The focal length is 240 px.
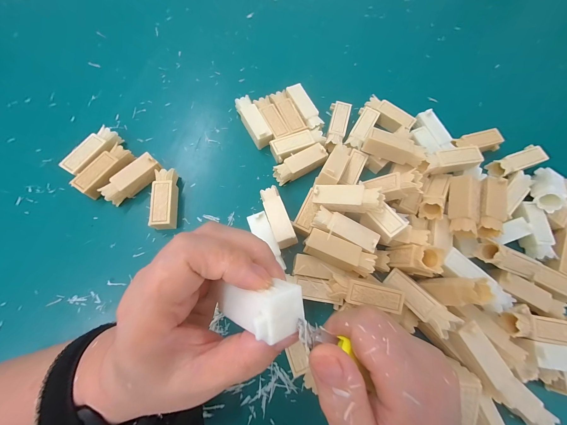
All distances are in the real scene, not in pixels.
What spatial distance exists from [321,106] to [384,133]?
97mm

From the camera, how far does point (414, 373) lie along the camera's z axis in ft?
0.356

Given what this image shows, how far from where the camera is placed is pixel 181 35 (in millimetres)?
343

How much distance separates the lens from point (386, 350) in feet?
0.364

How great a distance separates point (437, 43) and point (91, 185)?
0.489 metres

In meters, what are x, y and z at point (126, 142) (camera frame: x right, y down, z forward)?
(-0.180, -0.081, 0.280)

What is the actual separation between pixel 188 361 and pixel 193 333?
0.039ft

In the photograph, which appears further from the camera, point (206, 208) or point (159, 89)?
point (159, 89)

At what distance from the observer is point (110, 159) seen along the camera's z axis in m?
0.254

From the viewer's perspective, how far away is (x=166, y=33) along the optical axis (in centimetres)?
34.7

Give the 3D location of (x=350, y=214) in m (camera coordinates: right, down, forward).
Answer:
(0.069, 0.002, 0.251)

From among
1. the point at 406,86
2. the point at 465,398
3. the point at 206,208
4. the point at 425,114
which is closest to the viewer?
the point at 465,398

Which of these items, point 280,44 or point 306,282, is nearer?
point 306,282

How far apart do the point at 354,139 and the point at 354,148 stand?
13mm

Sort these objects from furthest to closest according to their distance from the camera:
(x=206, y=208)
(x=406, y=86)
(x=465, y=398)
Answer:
(x=406, y=86) → (x=206, y=208) → (x=465, y=398)

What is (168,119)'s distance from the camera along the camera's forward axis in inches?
11.64

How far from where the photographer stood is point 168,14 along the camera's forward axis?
1.184ft

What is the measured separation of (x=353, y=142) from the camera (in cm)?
27.7

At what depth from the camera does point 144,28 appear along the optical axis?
35.0cm

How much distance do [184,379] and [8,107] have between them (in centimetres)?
39.2

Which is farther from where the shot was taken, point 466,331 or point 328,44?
point 328,44

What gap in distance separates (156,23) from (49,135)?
8.54 inches

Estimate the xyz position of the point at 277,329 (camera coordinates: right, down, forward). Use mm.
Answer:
(-3, 47, 99)
